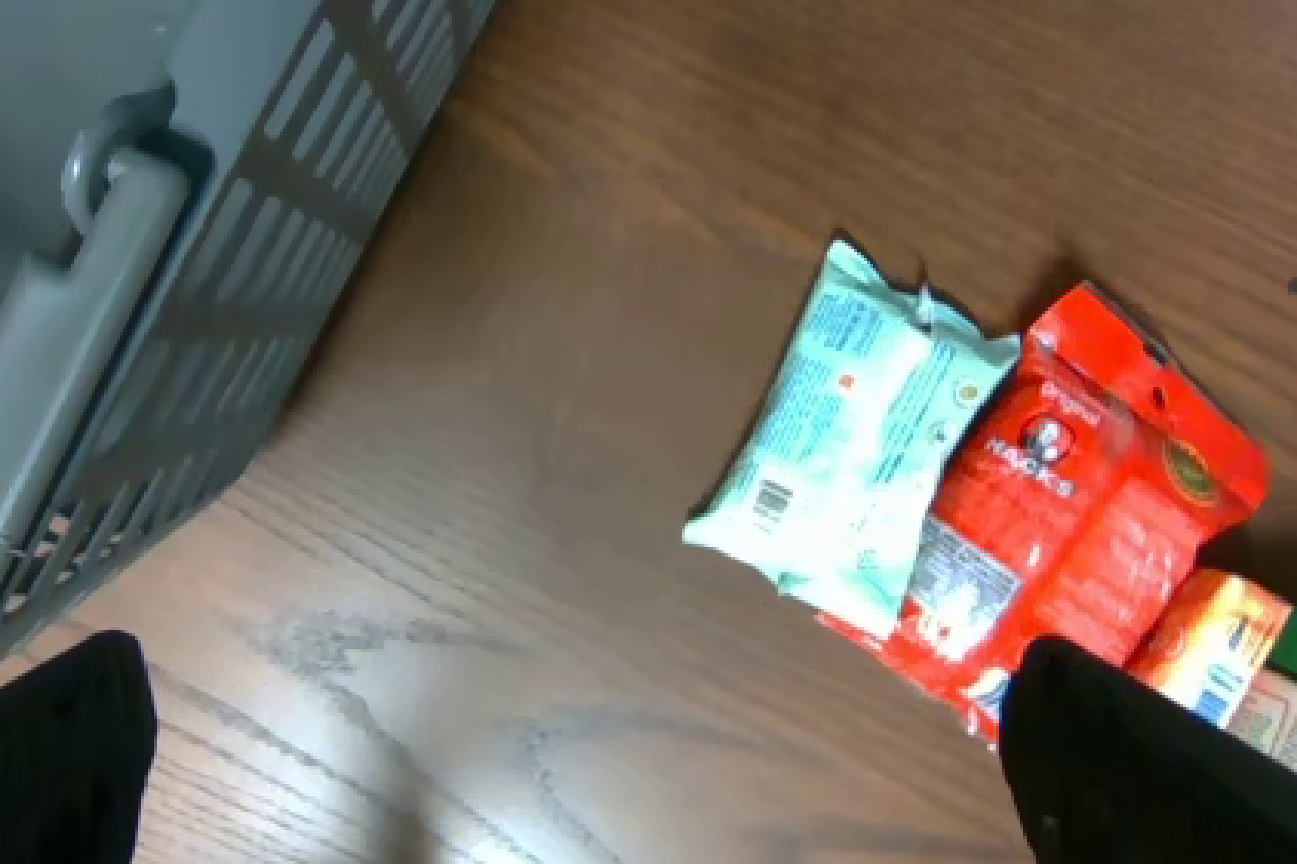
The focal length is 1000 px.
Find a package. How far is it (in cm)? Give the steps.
Pixel: (892, 367)
Opposite edges: (782, 591), (931, 298)
Size in the image = sqrt((931 - 782)^2 + (591 - 298)^2) = 329 px
Physical size ≈ 12.8 cm
Depth = focal length * physical size / size in the image = 1000 * 12.8 / 329 = 38.9 cm
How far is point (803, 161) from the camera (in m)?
0.409
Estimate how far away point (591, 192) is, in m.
0.410
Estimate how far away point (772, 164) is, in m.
0.409
